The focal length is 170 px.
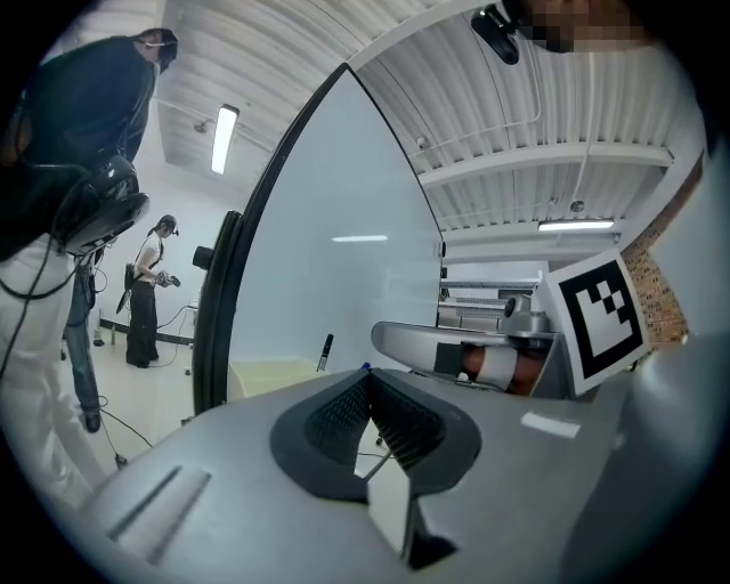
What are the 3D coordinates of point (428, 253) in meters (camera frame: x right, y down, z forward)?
(0.334, -0.191, 0.880)

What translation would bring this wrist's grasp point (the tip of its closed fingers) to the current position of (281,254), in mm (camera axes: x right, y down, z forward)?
(-127, -102, 115)

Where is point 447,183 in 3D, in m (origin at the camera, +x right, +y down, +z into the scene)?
(1.014, -1.322, 1.818)

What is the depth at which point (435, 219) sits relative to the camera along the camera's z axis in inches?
39.90

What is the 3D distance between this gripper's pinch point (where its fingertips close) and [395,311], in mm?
447

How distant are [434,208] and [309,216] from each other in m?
2.933

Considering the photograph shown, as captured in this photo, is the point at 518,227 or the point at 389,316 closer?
the point at 389,316

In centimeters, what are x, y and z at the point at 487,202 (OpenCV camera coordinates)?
(184.2, -132.1, 212.3)

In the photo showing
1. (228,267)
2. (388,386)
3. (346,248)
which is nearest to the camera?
(388,386)

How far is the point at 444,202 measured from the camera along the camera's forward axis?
241.2 cm

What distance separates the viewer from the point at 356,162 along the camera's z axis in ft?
1.148

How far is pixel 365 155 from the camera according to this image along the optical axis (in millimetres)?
377

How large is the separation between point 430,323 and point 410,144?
6.226 ft

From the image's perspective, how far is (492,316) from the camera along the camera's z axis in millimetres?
3257

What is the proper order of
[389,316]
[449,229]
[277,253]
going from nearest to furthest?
1. [277,253]
2. [389,316]
3. [449,229]

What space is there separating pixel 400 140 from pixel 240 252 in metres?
2.142

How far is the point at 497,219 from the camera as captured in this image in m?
2.417

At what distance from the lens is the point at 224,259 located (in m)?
0.154

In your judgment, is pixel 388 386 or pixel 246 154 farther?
pixel 246 154

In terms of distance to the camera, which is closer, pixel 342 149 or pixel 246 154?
pixel 342 149

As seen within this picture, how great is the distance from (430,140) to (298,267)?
83.38 inches

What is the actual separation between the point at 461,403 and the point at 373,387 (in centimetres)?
5.2

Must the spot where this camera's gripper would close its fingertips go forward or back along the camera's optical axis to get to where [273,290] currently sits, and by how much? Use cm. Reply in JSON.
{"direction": "forward", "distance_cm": 10.7}

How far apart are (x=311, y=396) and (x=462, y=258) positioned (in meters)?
3.778

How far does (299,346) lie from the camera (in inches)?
10.04

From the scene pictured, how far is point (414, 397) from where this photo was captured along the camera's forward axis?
71 millimetres

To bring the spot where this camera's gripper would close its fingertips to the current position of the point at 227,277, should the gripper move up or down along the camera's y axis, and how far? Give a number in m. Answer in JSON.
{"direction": "up", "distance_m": 0.066}
